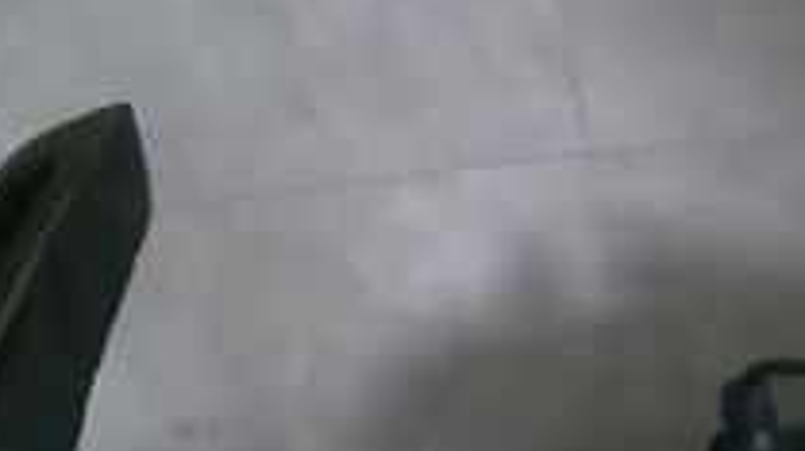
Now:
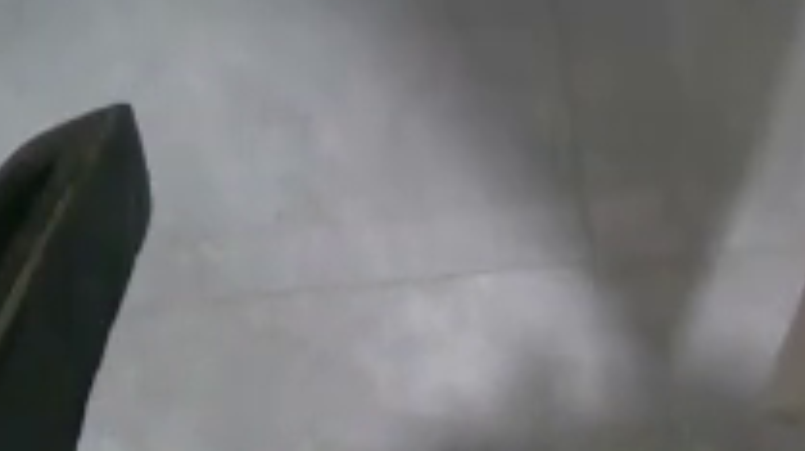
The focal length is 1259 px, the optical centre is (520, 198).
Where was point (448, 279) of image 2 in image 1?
[441, 175]
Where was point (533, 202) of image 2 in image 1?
[527, 92]
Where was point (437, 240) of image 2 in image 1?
[428, 135]
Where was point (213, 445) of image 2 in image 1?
[206, 352]
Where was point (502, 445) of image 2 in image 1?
[502, 343]
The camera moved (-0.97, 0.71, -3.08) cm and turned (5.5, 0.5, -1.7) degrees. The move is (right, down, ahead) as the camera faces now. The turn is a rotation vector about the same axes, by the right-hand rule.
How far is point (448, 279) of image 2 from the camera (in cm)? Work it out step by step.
Match in image 1: (441, 175)
Lens distortion: small
Without the rotation = (441, 175) rotated by (-5.5, -0.5, 1.7) degrees = (429, 294)
Disparity in x = 429 − 448 = -19 px
Pixels from centre = 429 − 520 = -91 px
Depth = (focal length × move right − pixels from centre × move ahead) / disparity = (1259 × (-0.97) − (-91) × (-3.08)) / (-19) = (-1221.23 − 280.28) / (-19) = -1501.51 / (-19) = 79.0 cm
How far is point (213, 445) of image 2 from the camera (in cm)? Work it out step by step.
Match in image 1: (206, 352)
Lens distortion: small
Without the rotation = (206, 352) rotated by (-5.5, -0.5, 1.7) degrees = (183, 467)
Disparity in x = 183 − 213 = -30 px
Pixels from centre = 183 − 520 = -337 px
Depth = (focal length × move right − pixels from centre × move ahead) / disparity = (1259 × (-0.97) − (-337) × (-3.08)) / (-30) = (-1221.23 − 1037.96) / (-30) = -2259.19 / (-30) = 75.3 cm
